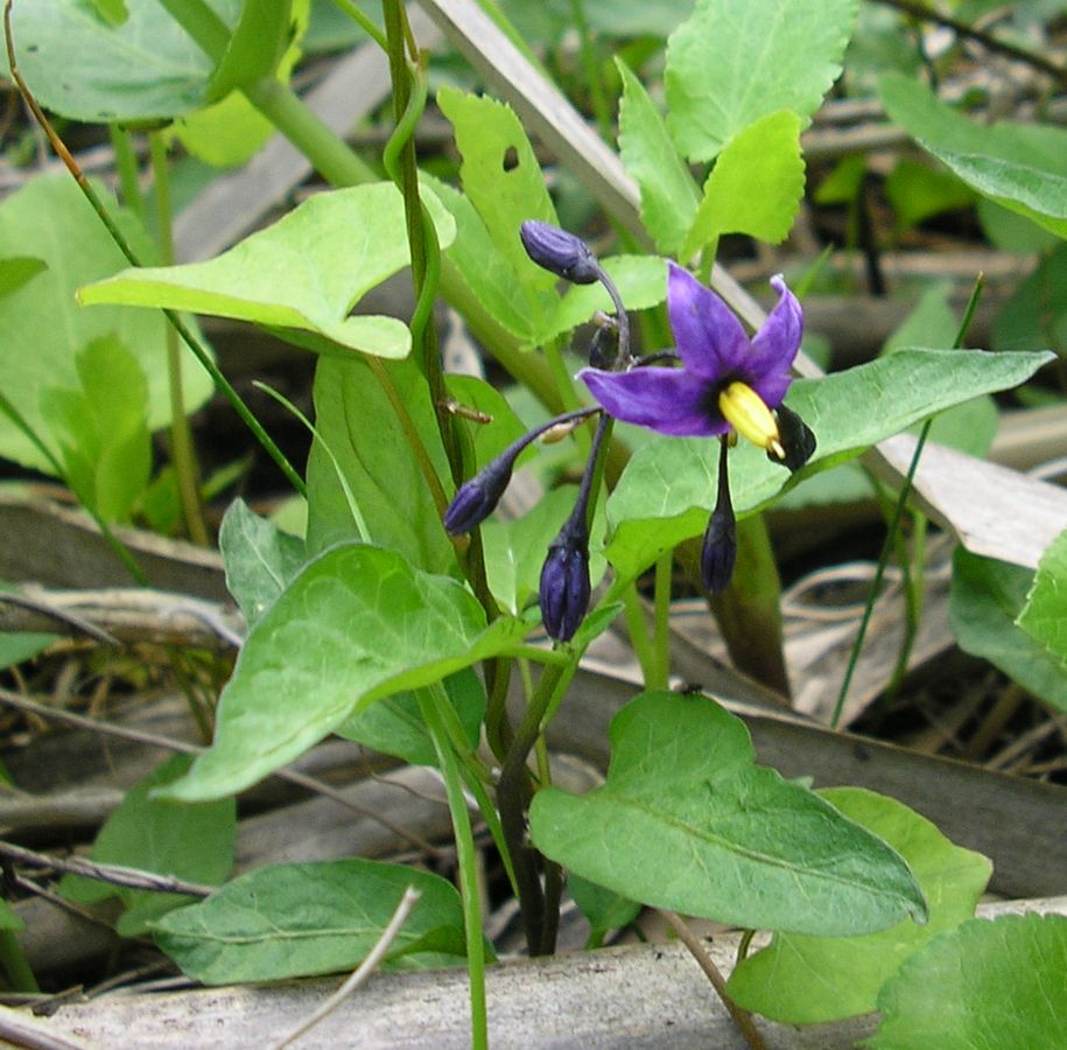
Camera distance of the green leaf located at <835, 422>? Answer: 18.6 centimeters.
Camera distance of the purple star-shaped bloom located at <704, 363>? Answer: 16.8 centimeters.
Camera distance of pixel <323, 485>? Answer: 20.2 centimeters.
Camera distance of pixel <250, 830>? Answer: 26.6 centimeters.
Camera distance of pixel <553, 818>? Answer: 18.9 centimeters.
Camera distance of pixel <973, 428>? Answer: 27.7 centimeters.
